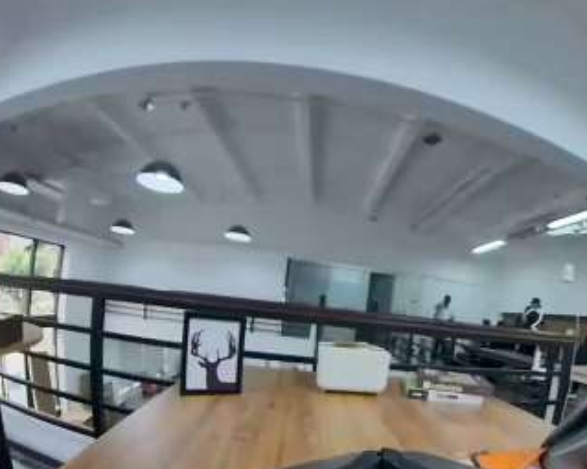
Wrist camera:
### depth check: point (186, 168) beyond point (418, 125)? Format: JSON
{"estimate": true}

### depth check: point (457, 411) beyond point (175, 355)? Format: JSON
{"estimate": false}

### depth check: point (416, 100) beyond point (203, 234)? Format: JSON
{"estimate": false}

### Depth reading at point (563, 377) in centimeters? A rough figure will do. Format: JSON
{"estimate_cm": 95}

